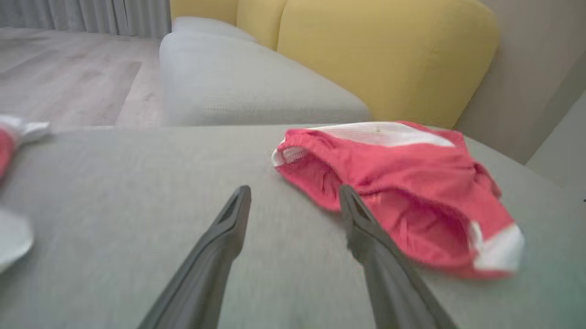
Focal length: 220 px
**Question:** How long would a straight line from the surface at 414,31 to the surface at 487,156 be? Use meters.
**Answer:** 0.409 m.

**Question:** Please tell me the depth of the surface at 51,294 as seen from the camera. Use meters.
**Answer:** 0.109 m.

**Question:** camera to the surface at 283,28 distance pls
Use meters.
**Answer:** 1.365 m.

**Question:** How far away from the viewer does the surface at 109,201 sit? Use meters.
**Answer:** 0.166 m.

